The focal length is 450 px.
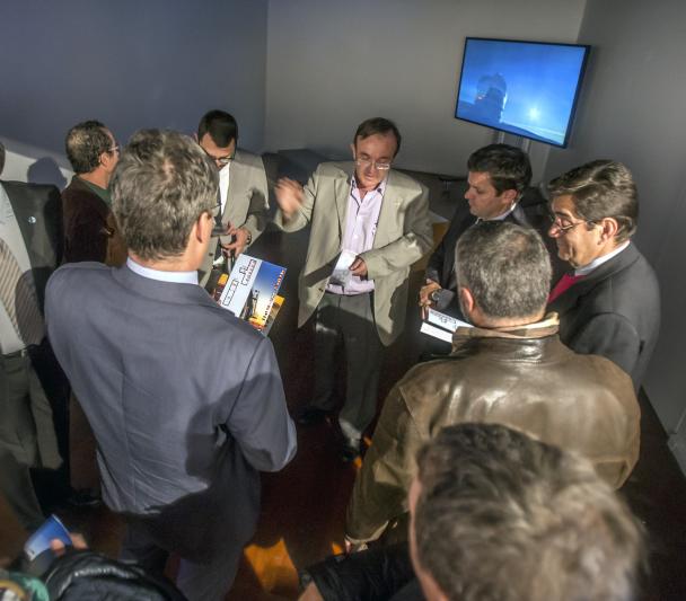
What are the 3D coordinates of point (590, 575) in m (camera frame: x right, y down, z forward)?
(0.26, 0.29, 0.48)

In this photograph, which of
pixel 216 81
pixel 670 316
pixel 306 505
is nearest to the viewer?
pixel 306 505

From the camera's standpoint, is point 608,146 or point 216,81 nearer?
point 608,146

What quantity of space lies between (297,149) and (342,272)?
6367 millimetres

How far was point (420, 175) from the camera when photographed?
776 cm

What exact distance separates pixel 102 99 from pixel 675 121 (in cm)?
437

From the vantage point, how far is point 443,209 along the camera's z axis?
6465 mm

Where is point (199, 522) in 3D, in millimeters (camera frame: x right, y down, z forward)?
(-397, 613, 1255)

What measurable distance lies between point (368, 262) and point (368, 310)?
0.32 metres

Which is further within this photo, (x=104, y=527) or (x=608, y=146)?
(x=608, y=146)

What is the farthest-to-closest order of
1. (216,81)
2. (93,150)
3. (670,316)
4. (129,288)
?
(216,81)
(670,316)
(93,150)
(129,288)

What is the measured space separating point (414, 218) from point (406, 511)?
53.1 inches

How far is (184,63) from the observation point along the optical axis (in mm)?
5000

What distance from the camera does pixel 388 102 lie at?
24.8ft

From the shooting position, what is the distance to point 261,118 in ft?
24.9

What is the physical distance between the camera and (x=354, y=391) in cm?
244

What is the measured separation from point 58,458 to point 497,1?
7.52m

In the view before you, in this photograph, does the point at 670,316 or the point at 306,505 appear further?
the point at 670,316

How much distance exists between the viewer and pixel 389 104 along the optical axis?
7555 mm

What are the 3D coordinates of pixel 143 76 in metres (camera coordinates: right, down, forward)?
(-1.88, -2.12, 4.30)

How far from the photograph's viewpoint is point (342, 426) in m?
2.48

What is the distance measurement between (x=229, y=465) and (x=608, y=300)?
129 centimetres

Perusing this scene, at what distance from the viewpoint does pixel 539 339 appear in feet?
3.51
